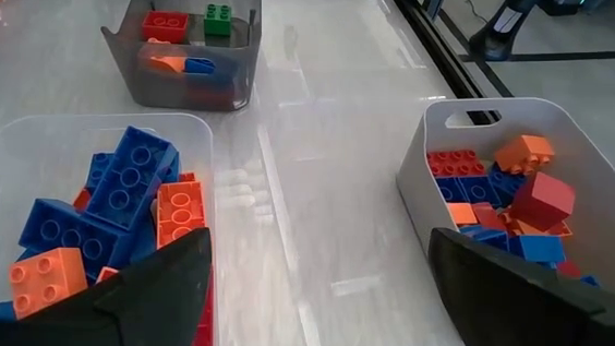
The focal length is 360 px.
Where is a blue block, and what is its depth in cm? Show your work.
Pixel: (188, 66)
Opposite edges: (184, 66), (215, 66)
Span in pixels = 215 - 184 = 31 px
Actual span: about 2.9 cm
Depth = focal length * actual span / span in pixels = 360 * 2.9 / 31 = 33.7 cm
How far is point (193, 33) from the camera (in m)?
0.450
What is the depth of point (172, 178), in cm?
25.3
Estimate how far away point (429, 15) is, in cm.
51.8
